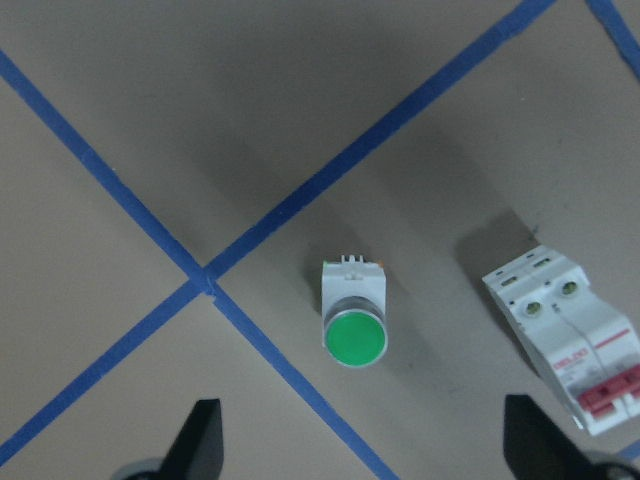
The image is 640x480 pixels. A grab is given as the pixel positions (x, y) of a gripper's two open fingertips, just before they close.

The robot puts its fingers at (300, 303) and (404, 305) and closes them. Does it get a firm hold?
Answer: Yes

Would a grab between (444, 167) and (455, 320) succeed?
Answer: No

